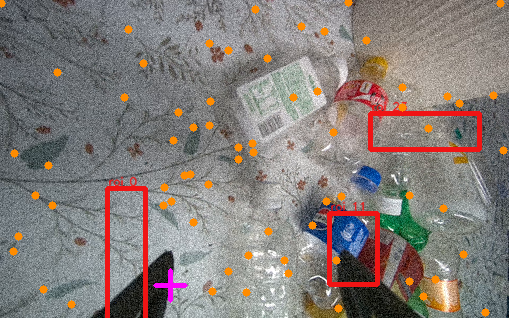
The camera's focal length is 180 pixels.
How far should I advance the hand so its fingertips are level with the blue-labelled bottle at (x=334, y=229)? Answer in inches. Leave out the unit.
2.8
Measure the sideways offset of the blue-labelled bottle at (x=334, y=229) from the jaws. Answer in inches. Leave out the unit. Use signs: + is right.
3.3
